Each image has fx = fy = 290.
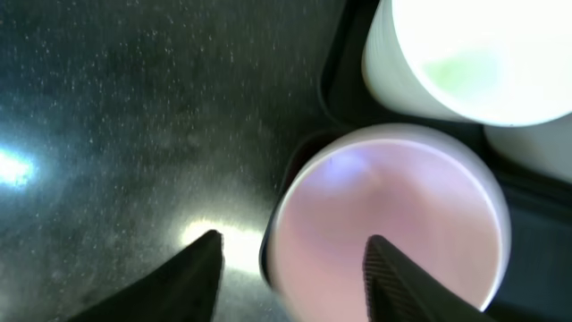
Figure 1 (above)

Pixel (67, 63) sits 18 centimeters from the camera.
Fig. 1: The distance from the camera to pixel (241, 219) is 18 centimeters.
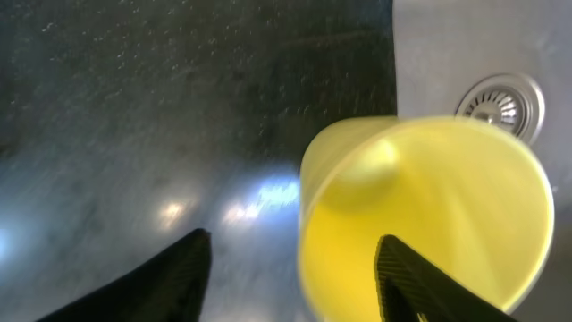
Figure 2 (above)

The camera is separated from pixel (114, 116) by 14 centimeters.
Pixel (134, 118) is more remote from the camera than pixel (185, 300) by 6 centimeters.
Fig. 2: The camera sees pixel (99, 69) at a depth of 14 centimeters.
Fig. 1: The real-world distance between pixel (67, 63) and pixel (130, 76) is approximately 4 centimeters.
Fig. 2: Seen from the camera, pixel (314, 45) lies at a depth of 15 centimeters.
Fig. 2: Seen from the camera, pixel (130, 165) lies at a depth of 15 centimeters.
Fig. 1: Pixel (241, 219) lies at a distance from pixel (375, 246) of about 11 centimeters.
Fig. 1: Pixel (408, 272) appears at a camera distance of 7 centimeters.
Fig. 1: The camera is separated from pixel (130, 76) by 18 centimeters.
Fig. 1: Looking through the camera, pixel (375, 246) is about 8 centimeters away.
